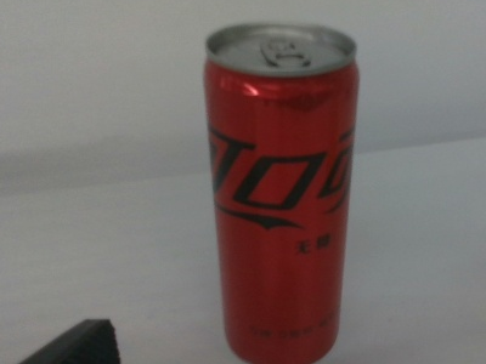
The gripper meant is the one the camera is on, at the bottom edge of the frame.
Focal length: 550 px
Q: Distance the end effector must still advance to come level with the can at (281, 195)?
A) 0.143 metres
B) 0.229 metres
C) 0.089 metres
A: C
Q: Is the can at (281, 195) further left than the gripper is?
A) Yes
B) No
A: A
